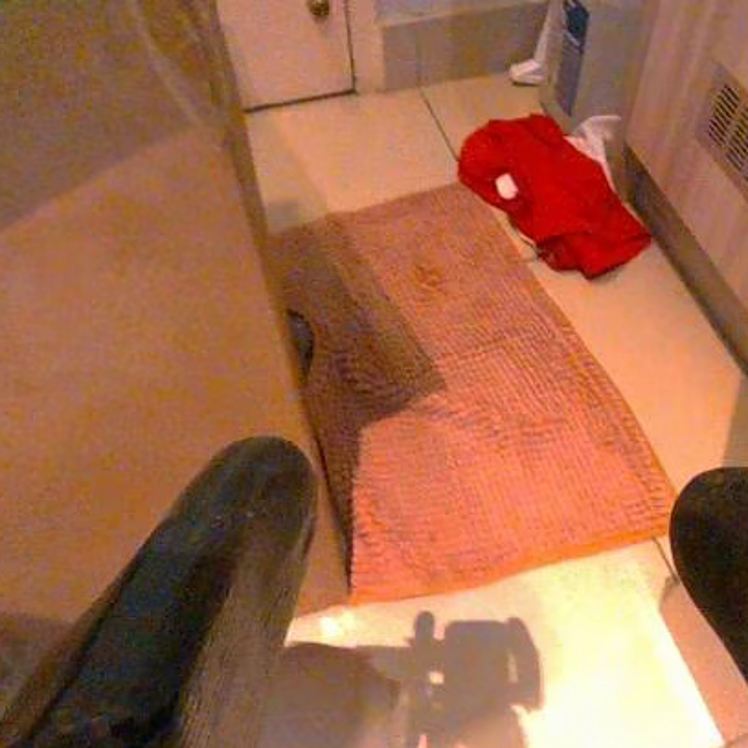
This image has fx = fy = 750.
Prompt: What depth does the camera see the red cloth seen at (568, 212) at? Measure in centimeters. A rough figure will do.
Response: 92 cm

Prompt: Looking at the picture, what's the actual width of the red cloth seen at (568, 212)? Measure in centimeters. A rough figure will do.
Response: 13 cm

